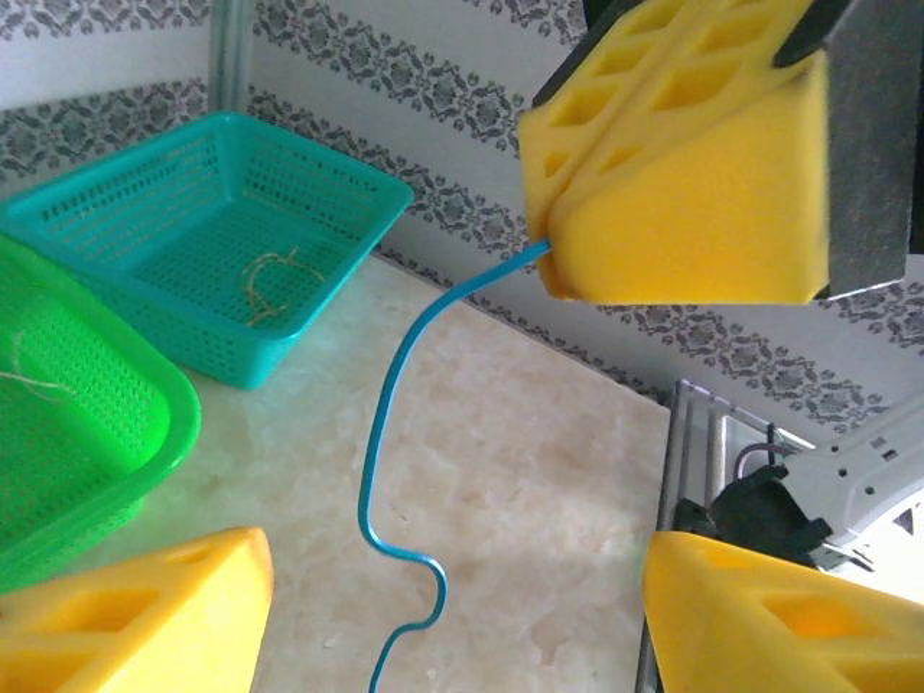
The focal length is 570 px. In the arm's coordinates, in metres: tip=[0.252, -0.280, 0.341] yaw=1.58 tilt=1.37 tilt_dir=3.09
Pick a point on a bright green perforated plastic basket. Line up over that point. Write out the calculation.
Bright green perforated plastic basket: pixel (84, 451)
Where the gripper would land: below the picture
Offset right in the picture ≈ -0.194 m
Offset up in the picture ≈ 0.232 m
Picture right, in the arm's axes = (cos(yaw), sin(yaw)) = (cos(1.58), sin(1.58)) = (-0.009, 1.000)
Picture up, in the arm's axes = (-sin(yaw), cos(yaw)) = (-1.000, -0.009)
Move = offset right * picture right + offset up * picture up = -0.194 * (-0.009, 1.000) + 0.232 * (-1.000, -0.009) = (-0.230, -0.196) m
Target = tip + move = (0.252, -0.280) + (-0.230, -0.196) = (0.022, -0.476) m
Length of the move = sqrt((-0.230)^2 + (-0.196)^2) = 0.302 m
Lined up already (within 0.02 m)? 0.302 >= 0.02, so no
